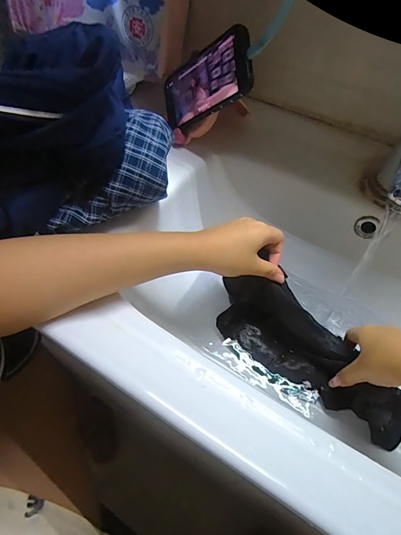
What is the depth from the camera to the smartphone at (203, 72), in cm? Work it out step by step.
Opposite edges: (166, 110), (250, 45)
Actual size across the view ~ 13.5 cm
Size in pixels = sqrt((250 - 166)**2 + (110 - 45)**2) = 106 px
Focal length ~ 320 px
Distance = focal length * actual size / size in pixels = 320 * 13.5 / 106 = 40.8 cm
